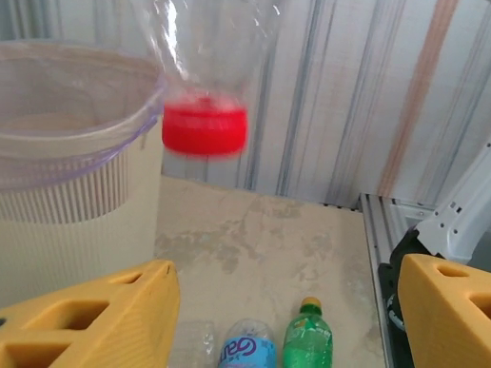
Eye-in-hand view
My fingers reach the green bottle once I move 3.0 centimeters right, 34.9 centimeters down and 22.9 centimeters forward.
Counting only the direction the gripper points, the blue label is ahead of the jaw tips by 20.5 centimeters.
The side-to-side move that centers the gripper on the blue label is 4.8 centimeters left.
